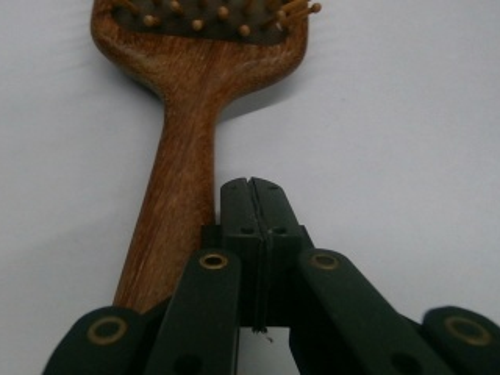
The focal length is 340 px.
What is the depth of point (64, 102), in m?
0.12
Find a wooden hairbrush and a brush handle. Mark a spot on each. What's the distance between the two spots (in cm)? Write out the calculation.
Wooden hairbrush: pixel (208, 50), depth ≈ 10.7 cm
Brush handle: pixel (178, 202), depth ≈ 8.8 cm
Offset across the image ≈ 4.8 cm
Depth offset = 10.7 − 8.8 = 1.9 cm
Straight-line distance = √(offset across the image² + depth offset²) = √(4.8² + 1.9²) = 5.2 cm
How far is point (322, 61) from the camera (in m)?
0.14
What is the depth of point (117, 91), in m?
0.13
